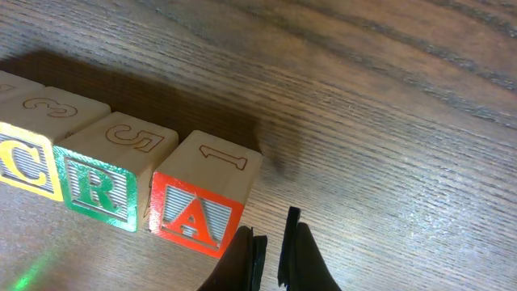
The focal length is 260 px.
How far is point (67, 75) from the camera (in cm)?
10.5
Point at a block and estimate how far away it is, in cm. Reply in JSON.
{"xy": [203, 178], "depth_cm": 8.7}
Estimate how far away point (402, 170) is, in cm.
9.5
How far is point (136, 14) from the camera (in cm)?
8.8
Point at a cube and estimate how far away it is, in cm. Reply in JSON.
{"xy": [110, 157], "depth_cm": 8.6}
